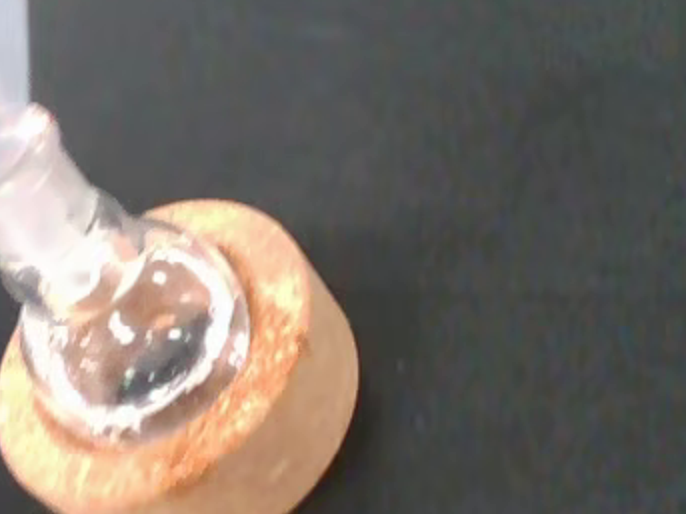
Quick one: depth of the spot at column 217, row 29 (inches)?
15.3

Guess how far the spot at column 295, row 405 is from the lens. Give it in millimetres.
257

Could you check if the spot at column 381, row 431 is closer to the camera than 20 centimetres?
no

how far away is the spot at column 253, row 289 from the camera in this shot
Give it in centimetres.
26.9

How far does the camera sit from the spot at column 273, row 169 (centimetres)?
33.7

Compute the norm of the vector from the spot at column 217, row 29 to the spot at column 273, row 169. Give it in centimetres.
7.3

